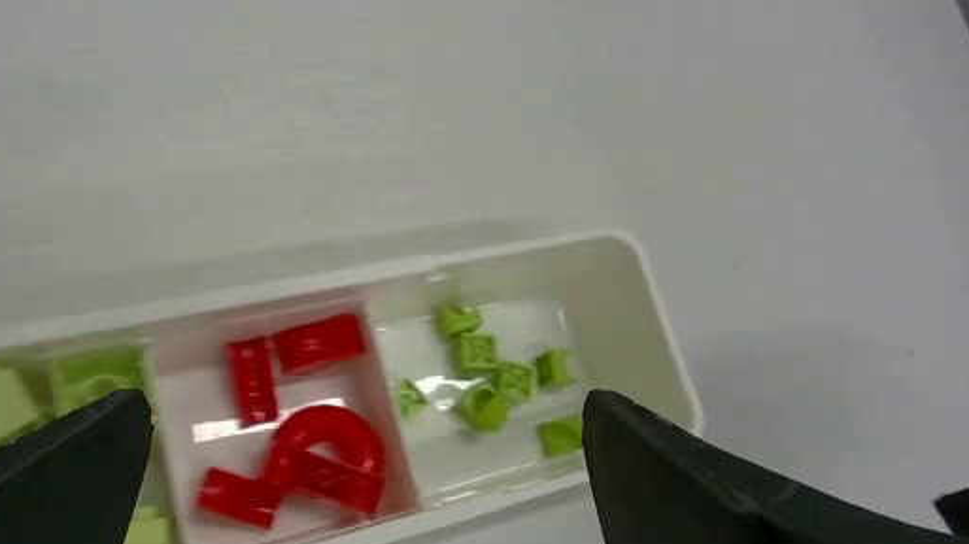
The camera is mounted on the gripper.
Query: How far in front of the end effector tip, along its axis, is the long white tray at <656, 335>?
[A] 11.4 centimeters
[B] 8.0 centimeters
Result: [A]
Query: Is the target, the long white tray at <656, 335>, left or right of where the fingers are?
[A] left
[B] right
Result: [B]
